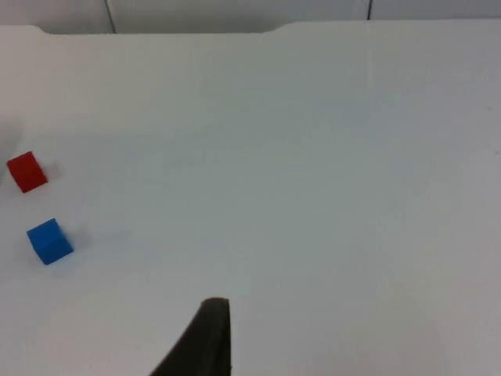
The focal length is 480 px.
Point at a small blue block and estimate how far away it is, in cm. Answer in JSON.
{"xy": [49, 240], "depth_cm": 45.6}
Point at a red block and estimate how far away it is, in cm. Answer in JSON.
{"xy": [27, 171], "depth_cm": 52.1}
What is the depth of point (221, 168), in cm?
54.0
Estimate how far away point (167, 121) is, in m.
0.598
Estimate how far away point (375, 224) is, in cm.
47.4
